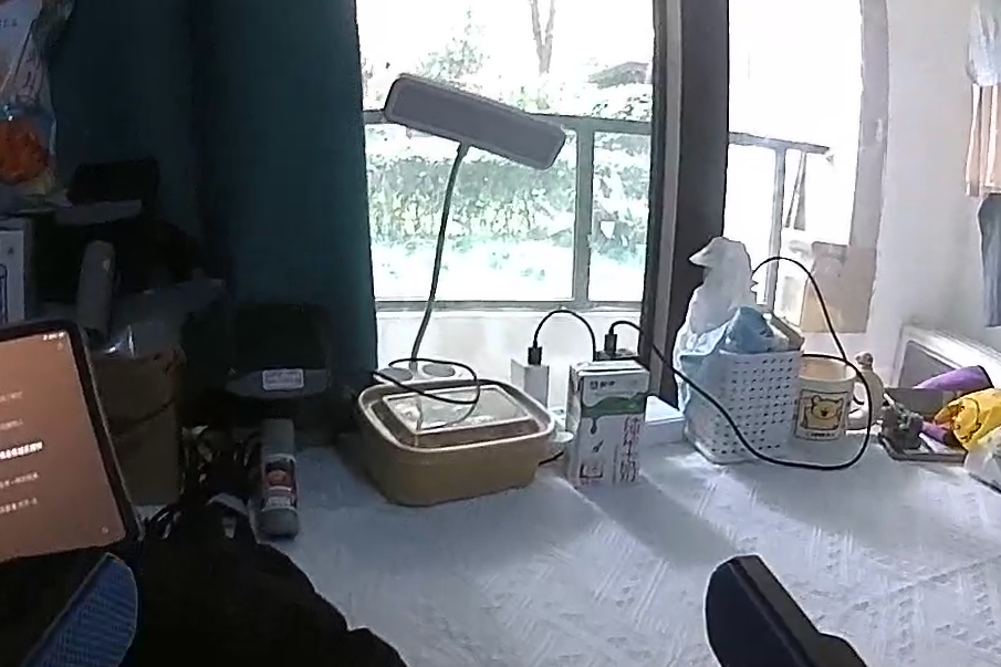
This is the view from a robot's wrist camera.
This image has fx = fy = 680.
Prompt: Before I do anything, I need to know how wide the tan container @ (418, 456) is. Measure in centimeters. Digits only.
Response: 16.0

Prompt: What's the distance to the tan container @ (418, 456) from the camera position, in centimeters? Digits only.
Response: 52.5

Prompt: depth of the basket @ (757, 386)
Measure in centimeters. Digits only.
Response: 60.0

